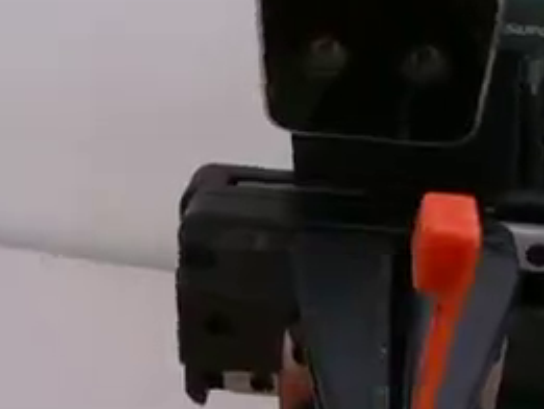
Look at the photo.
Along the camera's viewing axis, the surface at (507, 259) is 16.4cm out.
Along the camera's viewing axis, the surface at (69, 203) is 96.0cm out.
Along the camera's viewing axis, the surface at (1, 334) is 81.7cm out.
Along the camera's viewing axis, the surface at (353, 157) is 19.5cm out.
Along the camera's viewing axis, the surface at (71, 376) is 78.1cm out.
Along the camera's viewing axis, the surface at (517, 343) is 18.9cm out.
